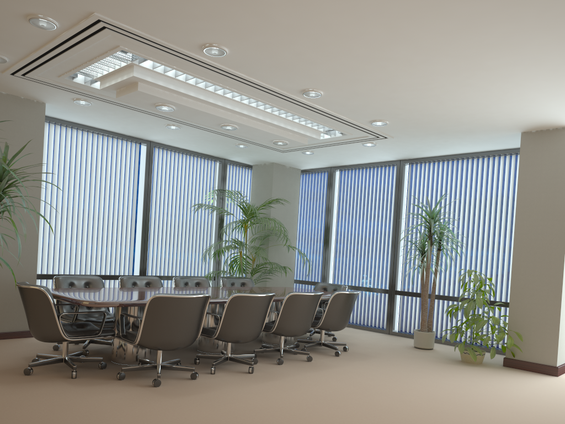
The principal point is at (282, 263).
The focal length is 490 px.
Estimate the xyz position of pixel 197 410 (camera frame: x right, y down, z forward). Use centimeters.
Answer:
(-67, 116, 385)

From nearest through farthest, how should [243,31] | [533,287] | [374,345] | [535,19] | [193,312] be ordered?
[535,19]
[243,31]
[193,312]
[533,287]
[374,345]

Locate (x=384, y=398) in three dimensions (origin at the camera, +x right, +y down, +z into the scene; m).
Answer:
(0.95, 1.25, 4.52)

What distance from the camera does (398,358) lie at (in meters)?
6.43

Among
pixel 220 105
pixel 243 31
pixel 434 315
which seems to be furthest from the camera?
pixel 434 315

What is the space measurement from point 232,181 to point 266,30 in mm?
5895

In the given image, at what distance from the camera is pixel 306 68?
15.1 ft

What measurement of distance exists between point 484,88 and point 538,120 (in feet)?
4.49

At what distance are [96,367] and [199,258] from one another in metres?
4.33

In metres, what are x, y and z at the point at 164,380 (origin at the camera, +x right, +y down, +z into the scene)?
(-1.13, 1.12, 4.65)

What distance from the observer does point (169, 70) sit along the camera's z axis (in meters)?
4.91

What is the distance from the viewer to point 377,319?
8.79 m

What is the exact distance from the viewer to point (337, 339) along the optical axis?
25.2ft

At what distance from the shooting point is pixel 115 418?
356 cm

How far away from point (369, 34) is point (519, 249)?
3.76 m

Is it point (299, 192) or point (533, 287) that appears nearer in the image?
point (533, 287)

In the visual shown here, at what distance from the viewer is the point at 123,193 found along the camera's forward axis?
802 centimetres

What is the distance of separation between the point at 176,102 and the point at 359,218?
475 centimetres

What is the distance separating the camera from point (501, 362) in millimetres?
6601

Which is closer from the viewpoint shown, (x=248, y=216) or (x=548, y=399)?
(x=548, y=399)

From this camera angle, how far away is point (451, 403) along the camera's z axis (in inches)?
177

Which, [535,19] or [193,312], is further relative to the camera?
[193,312]

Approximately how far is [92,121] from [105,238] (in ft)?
5.99
